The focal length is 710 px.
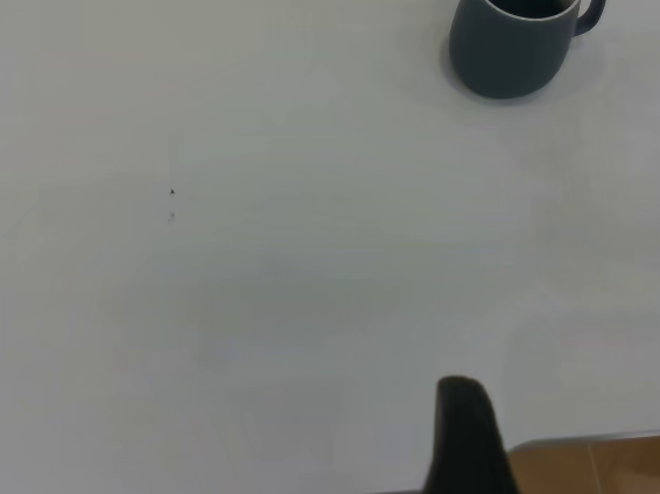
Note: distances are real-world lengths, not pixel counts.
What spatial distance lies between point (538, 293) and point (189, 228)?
261 mm

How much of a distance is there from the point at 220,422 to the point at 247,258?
4.79 inches

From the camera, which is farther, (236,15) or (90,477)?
(236,15)

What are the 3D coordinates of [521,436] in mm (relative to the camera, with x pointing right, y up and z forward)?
(126, -125, 467)

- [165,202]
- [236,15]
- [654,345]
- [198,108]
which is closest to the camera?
[654,345]

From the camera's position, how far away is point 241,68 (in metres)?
0.607

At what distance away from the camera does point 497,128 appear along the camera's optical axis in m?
0.578

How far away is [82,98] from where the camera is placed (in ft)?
1.948

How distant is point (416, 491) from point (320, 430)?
7.3cm

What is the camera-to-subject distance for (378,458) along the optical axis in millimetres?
461

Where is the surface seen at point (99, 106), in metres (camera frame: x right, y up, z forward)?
(-0.186, 0.114, 0.590)

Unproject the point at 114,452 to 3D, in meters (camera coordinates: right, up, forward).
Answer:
(-0.139, -0.134, 0.465)

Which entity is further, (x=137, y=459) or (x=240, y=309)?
(x=240, y=309)

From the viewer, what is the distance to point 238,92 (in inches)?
23.46

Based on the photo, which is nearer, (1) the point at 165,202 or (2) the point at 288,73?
(1) the point at 165,202

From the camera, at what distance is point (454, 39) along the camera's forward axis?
57.9 centimetres

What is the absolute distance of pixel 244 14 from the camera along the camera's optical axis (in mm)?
634

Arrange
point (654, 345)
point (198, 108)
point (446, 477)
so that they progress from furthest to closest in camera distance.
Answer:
point (198, 108)
point (654, 345)
point (446, 477)

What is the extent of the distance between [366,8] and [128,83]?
0.214 meters

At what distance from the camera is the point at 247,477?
18.00 inches

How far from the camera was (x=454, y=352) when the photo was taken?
493 millimetres

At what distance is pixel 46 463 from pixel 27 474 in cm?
1.3

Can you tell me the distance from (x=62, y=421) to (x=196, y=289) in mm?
123
